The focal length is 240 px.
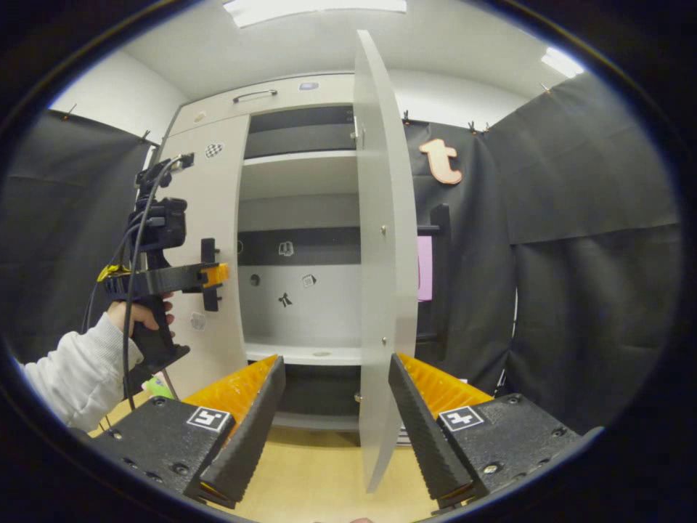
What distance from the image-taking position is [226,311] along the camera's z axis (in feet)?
1.282

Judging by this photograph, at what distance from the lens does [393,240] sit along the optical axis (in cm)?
14.1

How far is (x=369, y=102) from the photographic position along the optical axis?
18.8 cm

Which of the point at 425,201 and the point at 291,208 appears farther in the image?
the point at 425,201

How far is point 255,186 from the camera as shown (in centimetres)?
55.1

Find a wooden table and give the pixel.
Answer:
[319,471]

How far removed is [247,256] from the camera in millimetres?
706

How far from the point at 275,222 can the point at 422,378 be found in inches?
27.14

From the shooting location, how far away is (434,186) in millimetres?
956

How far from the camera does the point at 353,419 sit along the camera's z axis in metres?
0.455

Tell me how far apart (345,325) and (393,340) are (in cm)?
58.4

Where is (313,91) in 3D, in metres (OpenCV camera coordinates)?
(-0.074, -0.454, 0.402)

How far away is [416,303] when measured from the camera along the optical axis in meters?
0.136

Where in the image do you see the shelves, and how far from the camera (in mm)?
(304,171), 471 mm

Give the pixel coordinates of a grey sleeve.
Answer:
(79, 370)

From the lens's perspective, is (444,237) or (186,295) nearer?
(444,237)

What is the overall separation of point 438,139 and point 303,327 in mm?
1142

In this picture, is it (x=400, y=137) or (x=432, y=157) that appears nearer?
(x=400, y=137)

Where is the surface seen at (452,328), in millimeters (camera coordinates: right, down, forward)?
(481, 343, 945)

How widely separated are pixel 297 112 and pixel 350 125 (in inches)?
5.71
